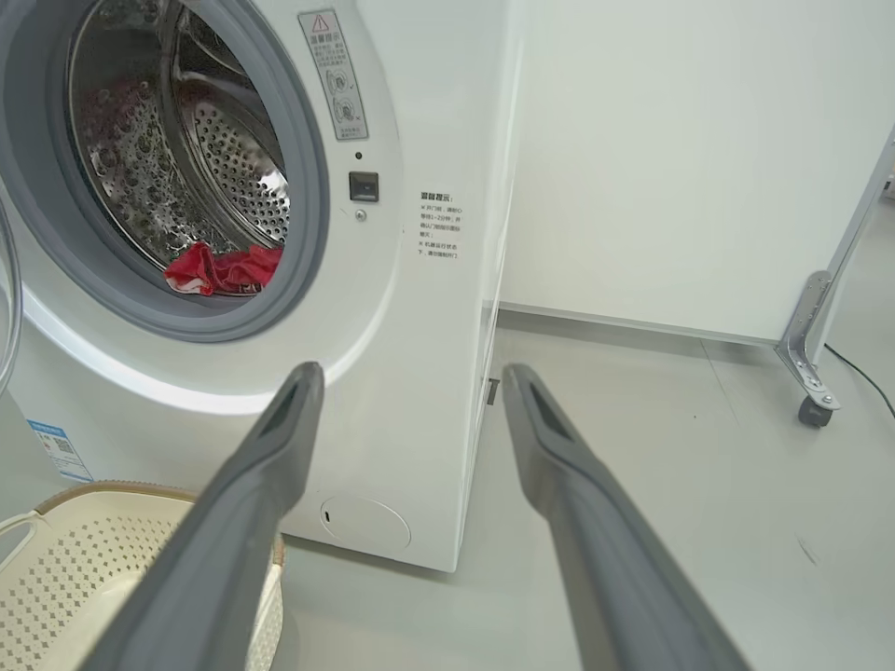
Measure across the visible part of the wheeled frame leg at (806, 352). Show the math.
True size ≈ 23.9 cm
Endpoints: (802, 292), (811, 425)
Size in pixels = √((811 - 802)² + (425 - 292)²) = 133 px
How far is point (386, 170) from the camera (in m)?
0.314
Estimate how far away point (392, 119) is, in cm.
29.3
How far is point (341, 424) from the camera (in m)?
0.430
